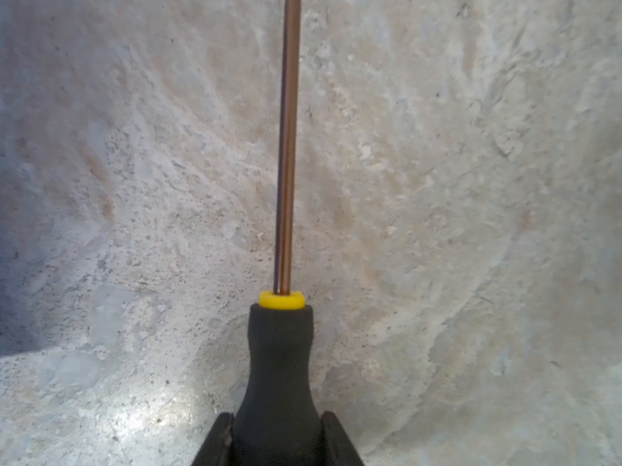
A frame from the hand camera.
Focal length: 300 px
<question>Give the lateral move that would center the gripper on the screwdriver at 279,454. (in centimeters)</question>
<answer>right 0.2</answer>
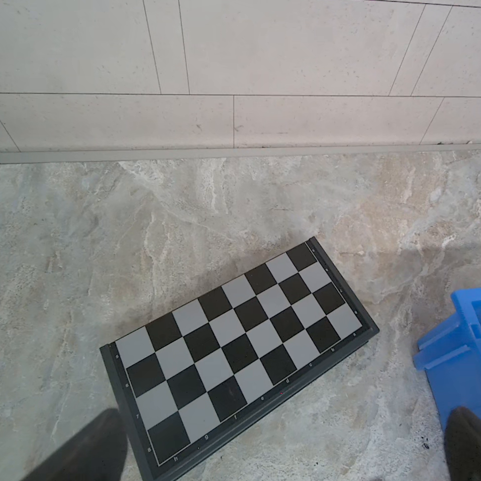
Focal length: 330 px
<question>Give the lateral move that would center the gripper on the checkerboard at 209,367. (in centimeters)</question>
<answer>left 7.0</answer>
